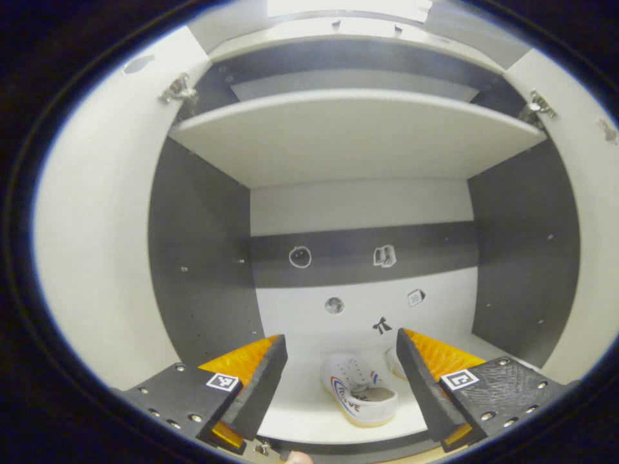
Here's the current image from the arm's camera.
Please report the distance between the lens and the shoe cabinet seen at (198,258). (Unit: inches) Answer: 9.7 in.
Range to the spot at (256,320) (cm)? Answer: 38.5 cm from the camera.
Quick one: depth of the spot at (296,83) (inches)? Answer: It's 11.7 in away.
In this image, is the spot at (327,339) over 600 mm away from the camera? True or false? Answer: False
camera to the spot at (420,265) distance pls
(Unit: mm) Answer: Looks like 373 mm.
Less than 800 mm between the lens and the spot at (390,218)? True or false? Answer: True
